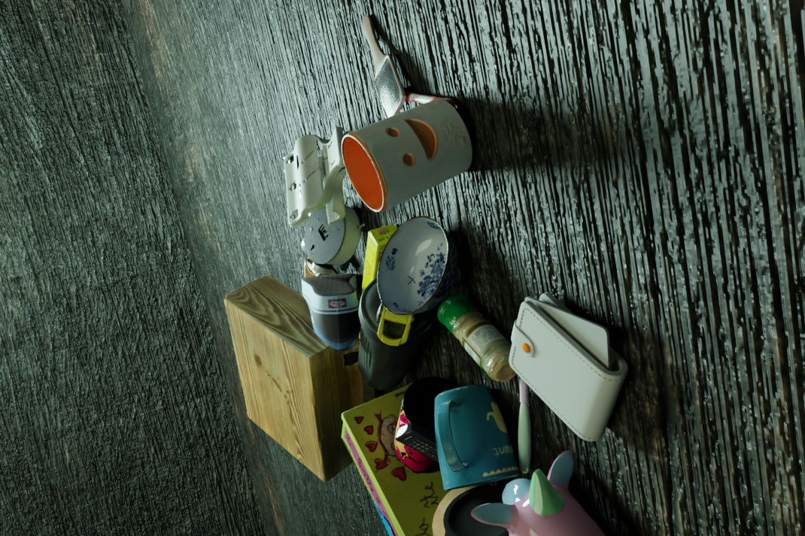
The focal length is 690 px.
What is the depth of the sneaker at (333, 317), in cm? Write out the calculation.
Edge pixels: (335, 273), (336, 350)
True size across the line of sight ≈ 11.2 cm
Size in the image = sqrt((336 - 335)^2 + (350 - 273)^2) = 77 px
Depth = focal length * true size / size in the image = 690 * 11.2 / 77 = 100.4 cm
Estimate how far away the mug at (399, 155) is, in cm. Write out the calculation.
Edge pixels: (348, 178), (468, 131)
True size across the line of sight ≈ 12.7 cm
Size in the image = sqrt((468 - 348)^2 + (178 - 131)^2) = 129 px
Depth = focal length * true size / size in the image = 690 * 12.7 / 129 = 67.9 cm
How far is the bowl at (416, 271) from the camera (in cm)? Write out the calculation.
Edge pixels: (416, 216), (416, 314)
True size across the line of sight ≈ 11.0 cm
Size in the image = 314 - 216 = 98 px
Depth = focal length * true size / size in the image = 690 * 11.0 / 98 = 77.4 cm
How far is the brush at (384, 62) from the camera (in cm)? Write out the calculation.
Edge pixels: (366, 15), (397, 112)
True size across the line of sight ≈ 11.6 cm
Size in the image = sqrt((397 - 366)^2 + (112 - 15)^2) = 102 px
Depth = focal length * true size / size in the image = 690 * 11.6 / 102 = 78.5 cm
